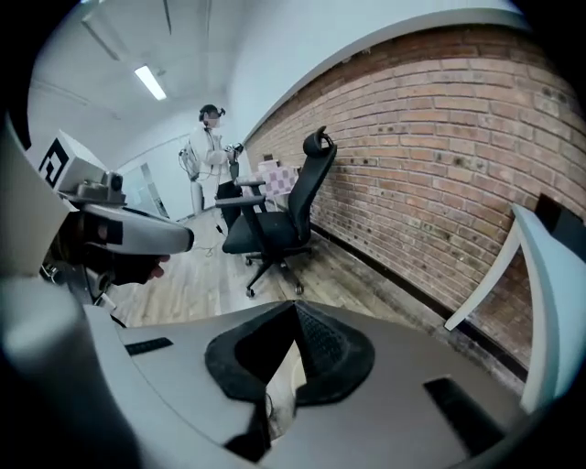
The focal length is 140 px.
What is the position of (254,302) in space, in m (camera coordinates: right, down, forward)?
(-0.312, 0.523, 0.959)

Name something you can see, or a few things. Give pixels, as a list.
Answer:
- person (210, 150)

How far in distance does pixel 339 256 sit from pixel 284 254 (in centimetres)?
50.2

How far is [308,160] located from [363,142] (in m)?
0.421

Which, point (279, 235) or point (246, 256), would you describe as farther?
point (246, 256)

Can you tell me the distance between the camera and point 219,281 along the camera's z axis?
1199 millimetres

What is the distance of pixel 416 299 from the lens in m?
0.698

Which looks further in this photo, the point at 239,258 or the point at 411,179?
the point at 239,258

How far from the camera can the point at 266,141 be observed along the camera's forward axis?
187.9cm

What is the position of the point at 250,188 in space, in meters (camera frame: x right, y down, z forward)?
(-0.419, -0.427, 1.220)

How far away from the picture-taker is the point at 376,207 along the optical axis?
81.2 centimetres

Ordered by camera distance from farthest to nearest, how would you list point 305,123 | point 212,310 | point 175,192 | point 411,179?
1. point 175,192
2. point 305,123
3. point 212,310
4. point 411,179

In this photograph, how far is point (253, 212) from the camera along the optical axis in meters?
0.664

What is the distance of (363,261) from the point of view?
1092 millimetres

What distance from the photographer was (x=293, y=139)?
4.248 ft

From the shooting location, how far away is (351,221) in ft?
3.532

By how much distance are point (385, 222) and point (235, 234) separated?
0.998 meters

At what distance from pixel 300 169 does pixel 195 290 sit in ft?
5.418
